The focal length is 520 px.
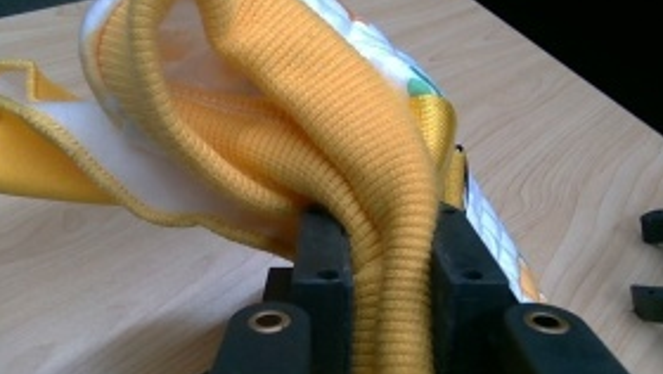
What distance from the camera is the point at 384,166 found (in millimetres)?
92

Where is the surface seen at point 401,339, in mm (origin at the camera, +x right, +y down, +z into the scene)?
(11, 25, 83)

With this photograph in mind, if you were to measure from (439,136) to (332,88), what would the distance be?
32 millimetres

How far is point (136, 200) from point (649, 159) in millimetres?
422

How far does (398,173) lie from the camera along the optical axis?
0.092 meters

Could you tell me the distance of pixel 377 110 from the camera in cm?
9.5

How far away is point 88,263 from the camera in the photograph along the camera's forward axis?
25.0 centimetres

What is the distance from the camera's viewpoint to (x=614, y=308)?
0.305 m

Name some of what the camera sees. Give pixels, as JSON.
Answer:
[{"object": "yellow ribbed cloth band", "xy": [382, 221]}]

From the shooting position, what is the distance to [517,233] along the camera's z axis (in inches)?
12.83

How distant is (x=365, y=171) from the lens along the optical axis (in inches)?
3.65

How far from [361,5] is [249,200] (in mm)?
394

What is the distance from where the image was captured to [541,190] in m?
0.357

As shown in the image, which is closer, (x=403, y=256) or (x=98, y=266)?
(x=403, y=256)

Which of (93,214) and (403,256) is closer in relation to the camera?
(403,256)

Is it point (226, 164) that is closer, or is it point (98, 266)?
point (226, 164)

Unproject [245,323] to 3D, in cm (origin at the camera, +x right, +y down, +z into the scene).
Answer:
(-1.2, 1.9, 7.0)

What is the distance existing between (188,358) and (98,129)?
157 mm
